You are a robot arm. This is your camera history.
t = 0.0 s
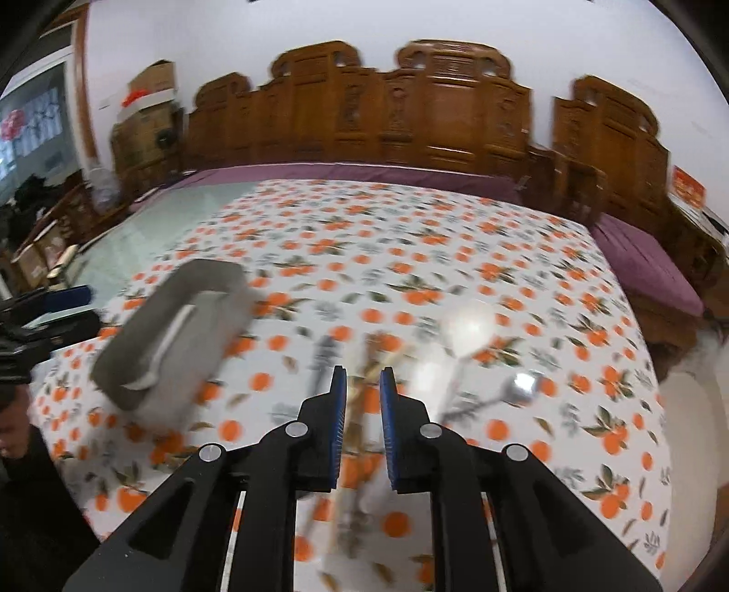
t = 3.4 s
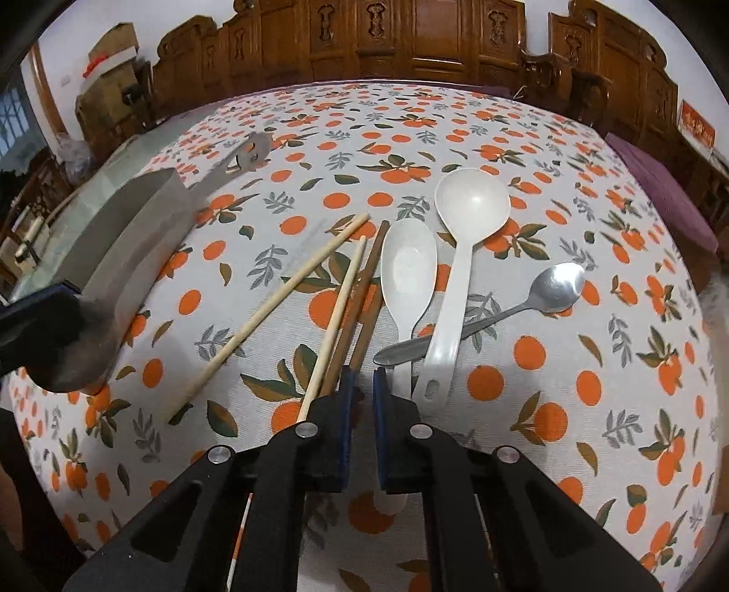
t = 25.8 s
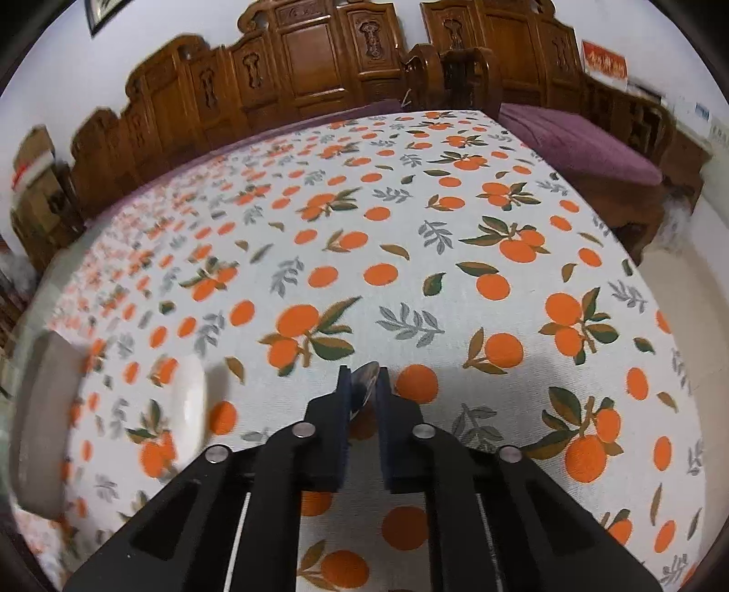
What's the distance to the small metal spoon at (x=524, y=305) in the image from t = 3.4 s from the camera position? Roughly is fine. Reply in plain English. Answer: 6 inches.
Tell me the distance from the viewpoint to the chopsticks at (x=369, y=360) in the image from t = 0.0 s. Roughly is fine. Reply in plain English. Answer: I'd estimate 10 inches.
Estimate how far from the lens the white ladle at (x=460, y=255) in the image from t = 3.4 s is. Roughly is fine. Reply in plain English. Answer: About 6 inches from the camera.
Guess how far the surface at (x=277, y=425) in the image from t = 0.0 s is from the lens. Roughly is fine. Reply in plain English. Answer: The camera is 9 inches from the surface at (x=277, y=425) in the image from t = 0.0 s.
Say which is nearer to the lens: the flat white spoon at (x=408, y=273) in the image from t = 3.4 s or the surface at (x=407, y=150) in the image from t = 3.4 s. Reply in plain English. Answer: The flat white spoon at (x=408, y=273) in the image from t = 3.4 s is closer to the camera.
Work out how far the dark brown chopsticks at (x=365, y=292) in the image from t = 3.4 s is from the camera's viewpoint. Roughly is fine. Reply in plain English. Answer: Approximately 6 inches.
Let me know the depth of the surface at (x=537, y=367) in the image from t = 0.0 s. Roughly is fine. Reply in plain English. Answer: That's 10 inches.
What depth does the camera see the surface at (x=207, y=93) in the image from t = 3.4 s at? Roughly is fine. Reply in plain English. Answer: Roughly 41 inches.
